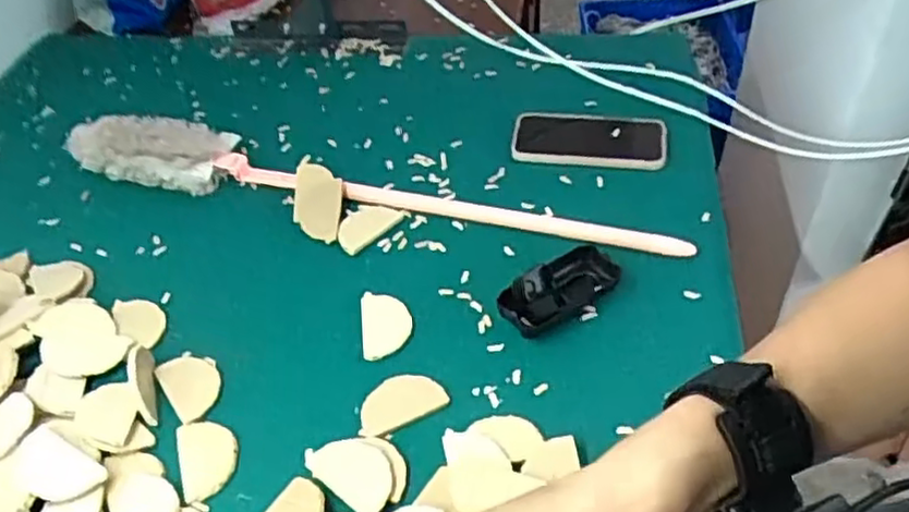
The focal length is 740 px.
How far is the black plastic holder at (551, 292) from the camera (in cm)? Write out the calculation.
Opposite edges: (504, 318), (614, 261)
Physical size parallel to the image plane ≈ 10.8 cm
Apparent size = √((614 − 504)² + (318 − 261)²) = 124 px
Distance from the camera = focal length × physical size / apparent size = 740 × 10.8 / 124 = 64.5 cm
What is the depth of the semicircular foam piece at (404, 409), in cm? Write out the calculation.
Opposite edges: (359, 434), (446, 392)
Physical size parallel to the image plane ≈ 7.8 cm
Apparent size = √((446 − 359)² + (434 − 392)²) = 97 px
Distance from the camera = focal length × physical size / apparent size = 740 × 7.8 / 97 = 59.5 cm
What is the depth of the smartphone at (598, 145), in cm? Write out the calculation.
Opposite edges: (511, 136), (667, 146)
Physical size parallel to the image plane ≈ 17.1 cm
Apparent size = √((667 − 511)² + (146 − 136)²) = 156 px
Distance from the camera = focal length × physical size / apparent size = 740 × 17.1 / 156 = 81.1 cm
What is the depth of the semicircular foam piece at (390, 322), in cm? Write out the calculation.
Opposite edges: (371, 292), (371, 361)
Physical size parallel to the image plane ≈ 6.1 cm
Apparent size = 361 − 292 = 69 px
Distance from the camera = focal length × physical size / apparent size = 740 × 6.1 / 69 = 65.4 cm
